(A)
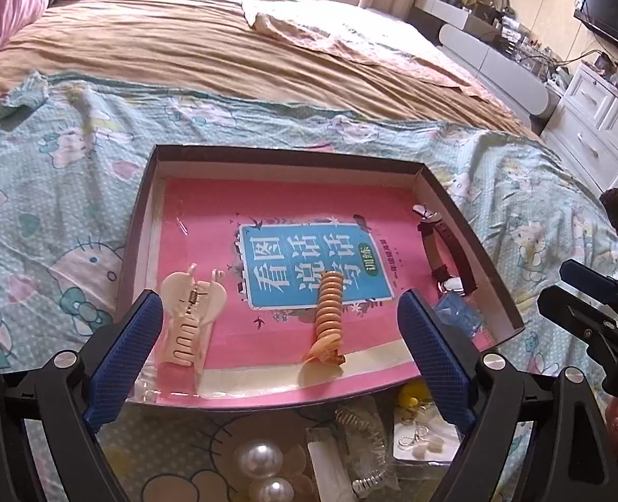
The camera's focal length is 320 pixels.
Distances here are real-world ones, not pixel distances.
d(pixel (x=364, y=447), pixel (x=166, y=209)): 241mm
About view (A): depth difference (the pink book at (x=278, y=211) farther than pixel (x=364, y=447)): 129mm
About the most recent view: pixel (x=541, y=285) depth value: 331mm
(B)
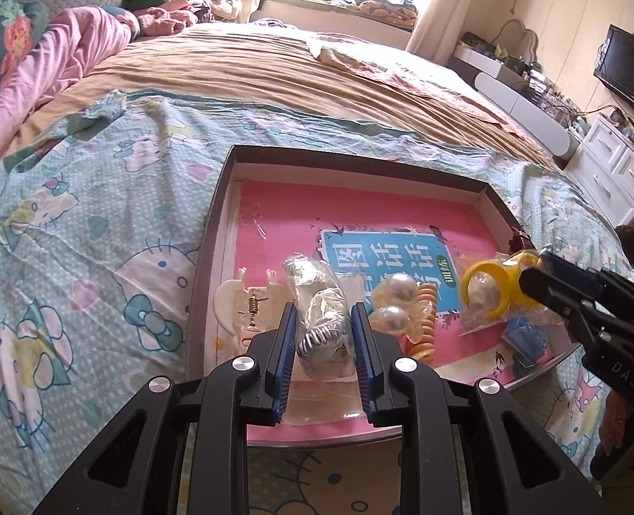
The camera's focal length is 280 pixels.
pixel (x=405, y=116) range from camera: 469mm
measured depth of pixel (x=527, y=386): 165mm
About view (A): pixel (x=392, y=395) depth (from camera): 210mm
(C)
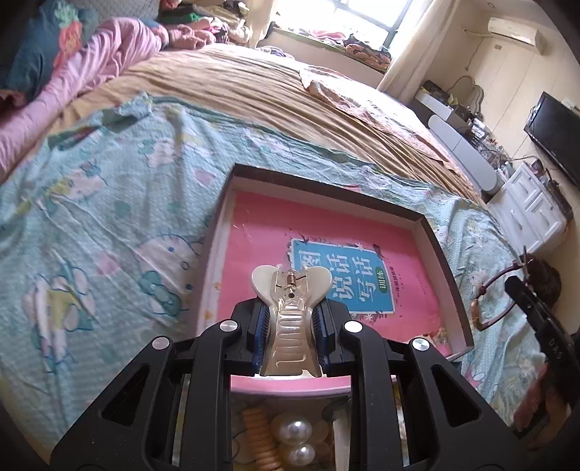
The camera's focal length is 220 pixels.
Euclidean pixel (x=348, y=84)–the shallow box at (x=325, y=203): 1186mm
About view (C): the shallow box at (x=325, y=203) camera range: 290mm
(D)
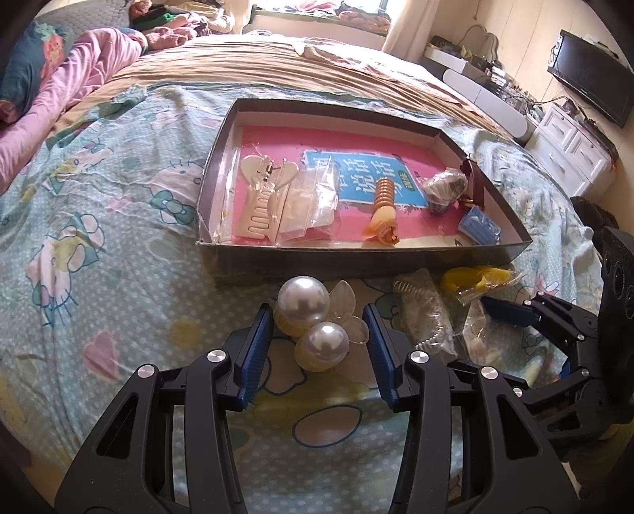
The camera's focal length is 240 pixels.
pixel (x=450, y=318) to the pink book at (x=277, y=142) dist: 237mm
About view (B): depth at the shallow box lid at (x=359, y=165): 258mm
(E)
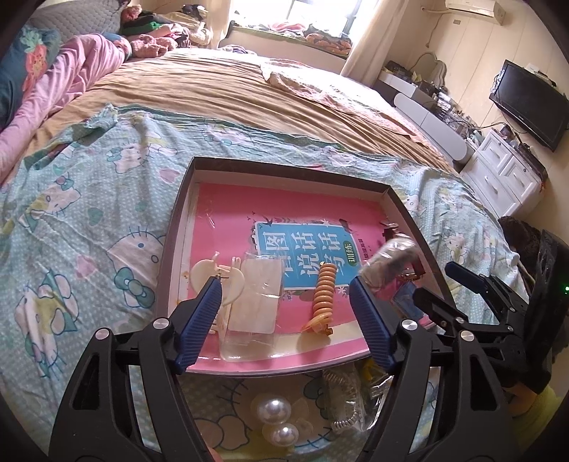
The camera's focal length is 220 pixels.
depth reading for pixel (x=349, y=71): 2063mm
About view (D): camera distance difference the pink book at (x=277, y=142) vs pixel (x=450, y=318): 112mm
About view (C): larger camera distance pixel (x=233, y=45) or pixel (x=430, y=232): pixel (x=233, y=45)
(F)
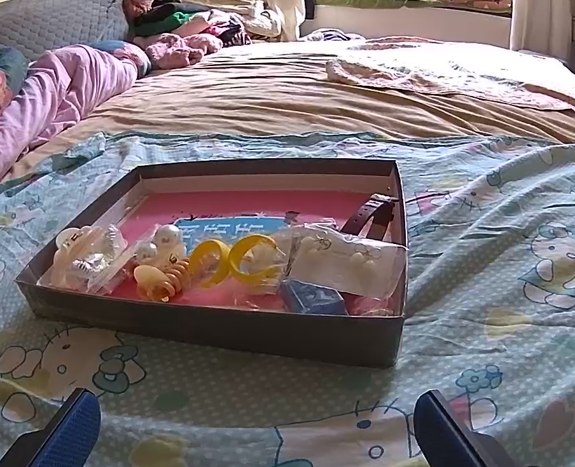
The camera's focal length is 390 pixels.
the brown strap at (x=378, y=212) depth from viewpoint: 294mm
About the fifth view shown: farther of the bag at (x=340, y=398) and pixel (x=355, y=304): the bag at (x=340, y=398)
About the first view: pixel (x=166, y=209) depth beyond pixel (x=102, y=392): 195mm
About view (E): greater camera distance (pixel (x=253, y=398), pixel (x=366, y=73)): pixel (x=366, y=73)
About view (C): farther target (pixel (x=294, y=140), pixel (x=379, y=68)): pixel (x=379, y=68)
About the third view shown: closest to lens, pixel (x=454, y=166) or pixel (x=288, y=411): pixel (x=288, y=411)
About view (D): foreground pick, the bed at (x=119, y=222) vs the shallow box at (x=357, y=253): the shallow box
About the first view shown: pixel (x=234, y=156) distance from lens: 290mm
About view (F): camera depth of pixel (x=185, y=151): 578mm
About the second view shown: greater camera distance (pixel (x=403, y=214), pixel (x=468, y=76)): pixel (x=468, y=76)
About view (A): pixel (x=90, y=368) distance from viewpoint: 67mm
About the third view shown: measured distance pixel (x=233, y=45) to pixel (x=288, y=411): 1831mm
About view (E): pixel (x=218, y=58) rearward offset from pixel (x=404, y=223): 615mm
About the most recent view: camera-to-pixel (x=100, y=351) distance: 247mm
